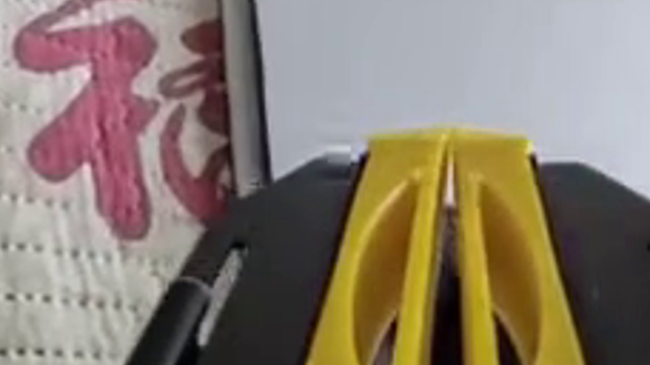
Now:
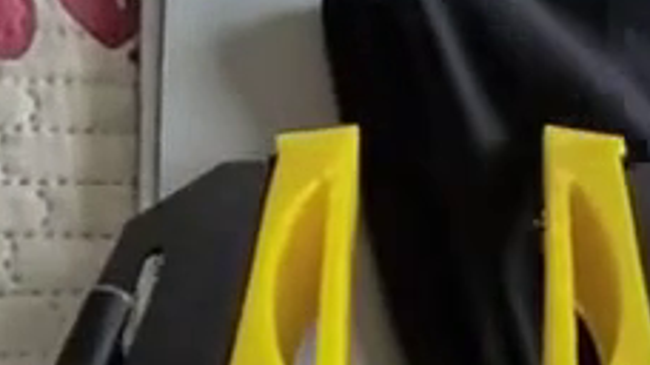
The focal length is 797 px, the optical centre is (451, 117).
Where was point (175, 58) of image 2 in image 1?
hidden
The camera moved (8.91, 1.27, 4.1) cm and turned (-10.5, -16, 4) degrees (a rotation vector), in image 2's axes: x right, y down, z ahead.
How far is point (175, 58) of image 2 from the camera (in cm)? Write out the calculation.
Match in image 1: hidden, so can't triangulate
Depth ≈ 19.4 cm
